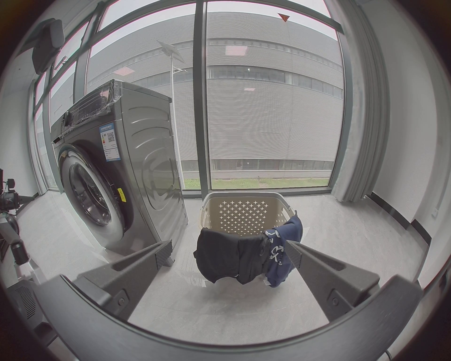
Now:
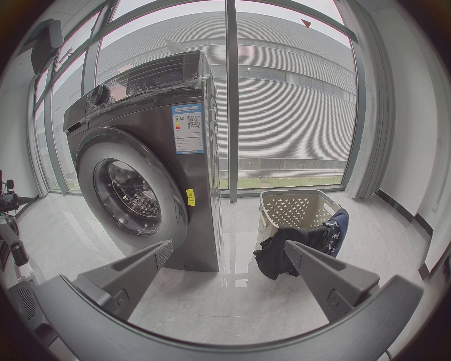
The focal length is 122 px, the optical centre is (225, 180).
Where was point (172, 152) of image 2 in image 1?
[104, 160]
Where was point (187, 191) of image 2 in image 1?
[118, 190]
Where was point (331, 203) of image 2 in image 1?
[287, 208]
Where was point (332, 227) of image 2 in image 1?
[271, 238]
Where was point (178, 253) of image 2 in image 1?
[132, 244]
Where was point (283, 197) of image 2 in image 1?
[236, 199]
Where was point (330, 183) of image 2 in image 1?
[316, 185]
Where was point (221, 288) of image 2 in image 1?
[170, 282]
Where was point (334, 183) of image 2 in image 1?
[320, 184]
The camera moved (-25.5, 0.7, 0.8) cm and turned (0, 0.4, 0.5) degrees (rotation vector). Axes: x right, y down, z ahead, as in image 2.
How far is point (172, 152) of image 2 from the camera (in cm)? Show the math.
Same point in image 1: (104, 160)
Lens distortion: too large to triangulate
Depth ≈ 27.0 cm
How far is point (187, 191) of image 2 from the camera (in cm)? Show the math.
Same point in image 1: (118, 190)
Lens distortion: too large to triangulate
Depth ≈ 31.4 cm
